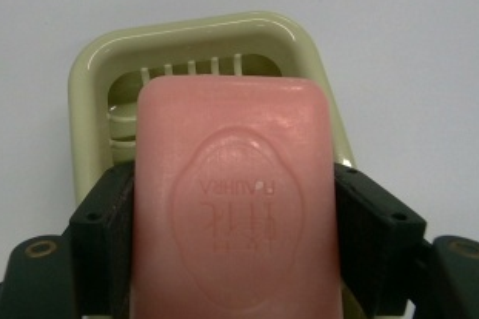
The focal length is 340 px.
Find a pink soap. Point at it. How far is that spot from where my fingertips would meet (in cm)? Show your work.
Where the fingertips would meet: at (222, 188), depth ≈ 11.4 cm
Pink soap: at (236, 282), depth ≈ 7.5 cm
Ahead = object depth − fingertip depth = 7.5 − 11.4 = -3.9 cm
Right of the fingertips ≈ 0.0 cm
Down from the fingertips ≈ 1.9 cm
Straight-line distance = √(ahead² + right² + down²) = √((-3.9)² + 0.0² + 1.9²) = 4.3 cm
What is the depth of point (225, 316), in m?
0.07
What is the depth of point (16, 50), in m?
0.15
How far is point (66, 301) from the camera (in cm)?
5.3
